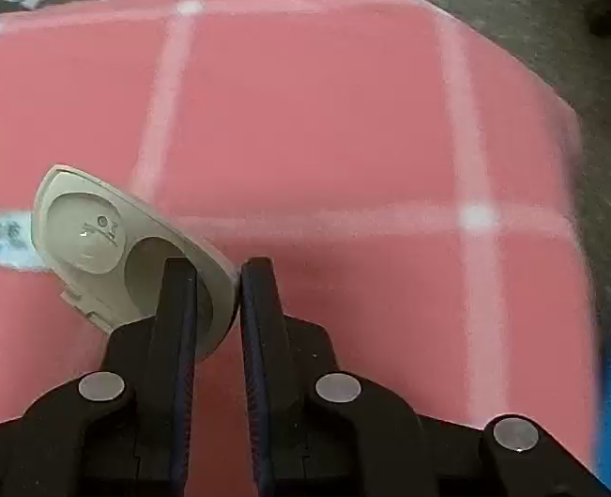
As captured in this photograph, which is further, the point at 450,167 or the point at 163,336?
the point at 450,167

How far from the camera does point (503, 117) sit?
0.590 feet

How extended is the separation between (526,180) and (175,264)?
109mm

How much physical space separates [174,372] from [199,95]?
0.136 metres

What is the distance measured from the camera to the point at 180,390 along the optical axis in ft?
0.264

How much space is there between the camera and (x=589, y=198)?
2.250ft

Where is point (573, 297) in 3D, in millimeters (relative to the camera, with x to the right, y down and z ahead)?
(74, 16, 148)

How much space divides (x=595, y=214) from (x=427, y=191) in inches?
24.05

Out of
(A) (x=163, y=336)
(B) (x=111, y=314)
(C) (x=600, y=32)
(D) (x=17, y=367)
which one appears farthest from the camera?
(C) (x=600, y=32)

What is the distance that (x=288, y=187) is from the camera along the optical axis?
0.568ft

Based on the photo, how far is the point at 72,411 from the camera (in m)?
0.073

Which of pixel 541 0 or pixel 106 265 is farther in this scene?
pixel 541 0

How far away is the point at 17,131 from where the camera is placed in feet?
0.660

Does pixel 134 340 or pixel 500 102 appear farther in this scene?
pixel 500 102

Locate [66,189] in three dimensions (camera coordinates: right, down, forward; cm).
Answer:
(-5.6, -1.3, 12.7)

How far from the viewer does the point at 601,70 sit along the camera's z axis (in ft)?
2.514

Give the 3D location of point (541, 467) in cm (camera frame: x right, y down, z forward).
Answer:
(3.1, 3.0, 6.7)

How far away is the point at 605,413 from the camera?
149mm

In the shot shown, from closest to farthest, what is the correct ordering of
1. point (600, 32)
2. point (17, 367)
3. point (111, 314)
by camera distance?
point (111, 314)
point (17, 367)
point (600, 32)

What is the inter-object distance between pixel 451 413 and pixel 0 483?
97 mm

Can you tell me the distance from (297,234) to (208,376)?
0.162 ft

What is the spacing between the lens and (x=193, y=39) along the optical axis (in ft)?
0.685
